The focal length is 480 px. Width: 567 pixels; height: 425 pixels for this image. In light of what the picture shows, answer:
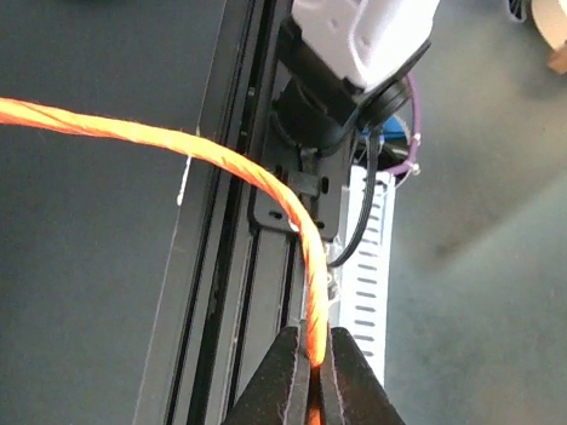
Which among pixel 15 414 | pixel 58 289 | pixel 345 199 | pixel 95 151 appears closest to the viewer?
pixel 15 414

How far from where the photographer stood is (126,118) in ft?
1.19

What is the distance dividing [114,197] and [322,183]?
0.522ft

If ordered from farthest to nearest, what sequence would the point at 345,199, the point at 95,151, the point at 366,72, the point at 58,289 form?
1. the point at 345,199
2. the point at 95,151
3. the point at 58,289
4. the point at 366,72

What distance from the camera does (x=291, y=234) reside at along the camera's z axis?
0.37 meters

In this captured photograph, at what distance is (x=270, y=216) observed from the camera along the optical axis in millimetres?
362

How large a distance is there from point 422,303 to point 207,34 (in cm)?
29.3

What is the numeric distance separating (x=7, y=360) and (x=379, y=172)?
11.90 inches

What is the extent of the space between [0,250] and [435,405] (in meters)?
0.32

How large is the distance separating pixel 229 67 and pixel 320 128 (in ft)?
0.37

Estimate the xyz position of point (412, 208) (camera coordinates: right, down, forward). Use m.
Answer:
(0.115, -0.003, 0.417)

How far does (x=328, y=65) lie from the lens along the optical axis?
0.26 m

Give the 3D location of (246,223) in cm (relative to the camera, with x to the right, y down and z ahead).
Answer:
(-2.8, 0.8, 36.4)

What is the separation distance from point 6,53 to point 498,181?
437 mm

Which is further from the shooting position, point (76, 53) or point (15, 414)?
point (76, 53)

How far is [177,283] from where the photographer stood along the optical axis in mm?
336

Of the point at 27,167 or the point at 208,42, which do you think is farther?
the point at 208,42

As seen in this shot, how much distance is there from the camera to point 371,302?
37.6 centimetres

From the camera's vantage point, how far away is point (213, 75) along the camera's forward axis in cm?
40.0

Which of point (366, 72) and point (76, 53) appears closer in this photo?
point (366, 72)

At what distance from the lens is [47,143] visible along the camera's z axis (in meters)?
0.34

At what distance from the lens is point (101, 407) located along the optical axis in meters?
0.30

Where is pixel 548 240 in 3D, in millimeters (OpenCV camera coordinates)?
(260, 28, 453)
